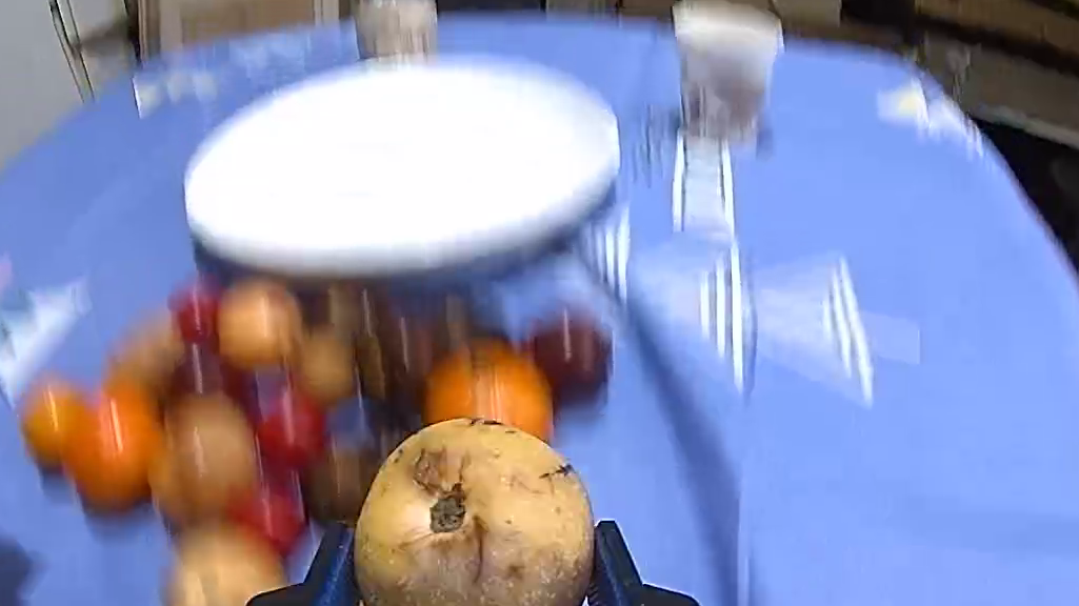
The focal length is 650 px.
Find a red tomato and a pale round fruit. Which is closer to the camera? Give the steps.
Red tomato: at (293, 423), depth ≈ 23.1 cm
Pale round fruit: at (474, 532), depth ≈ 10.5 cm
Comparison: 10.5 < 23.1
Closer to the camera: pale round fruit
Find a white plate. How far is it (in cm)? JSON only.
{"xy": [375, 167], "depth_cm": 39.6}
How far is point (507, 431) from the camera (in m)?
0.12
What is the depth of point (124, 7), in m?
1.34
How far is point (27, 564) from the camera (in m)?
0.22
